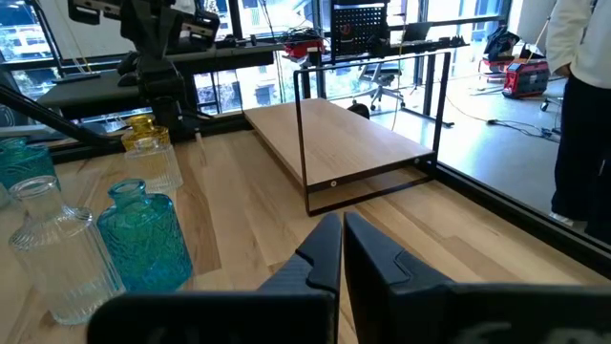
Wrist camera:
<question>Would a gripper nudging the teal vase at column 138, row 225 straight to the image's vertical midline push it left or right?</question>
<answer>Right.</answer>
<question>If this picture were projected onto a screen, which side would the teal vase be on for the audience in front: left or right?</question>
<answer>Left.</answer>
